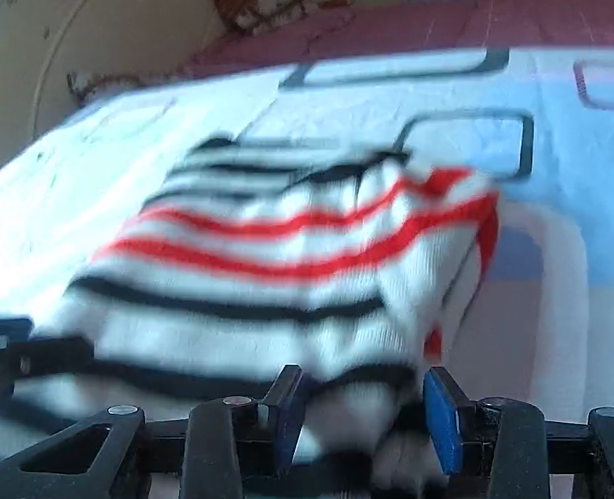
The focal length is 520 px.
### For the log: distance between pixel [546, 14] and pixel [549, 184]? In meters, please.
1.329 m

### Determine whether pixel [189, 60] or pixel [549, 184] is closer to the camera.
pixel [549, 184]

### Estimate the distance between the camera and pixel [476, 393]. In meters, please.
0.198 m

### Please determine whether pixel [483, 332] is closer to the camera than pixel [437, 35].
yes

### Estimate the distance between the camera and pixel [235, 454]. In meters, please.
0.077 m

### How far does the camera sit from pixel [546, 14]? In meters, please.
1.316 m

### Let me check the distance from pixel [437, 35] to pixel [189, 60]. In meters, please.
0.810 m

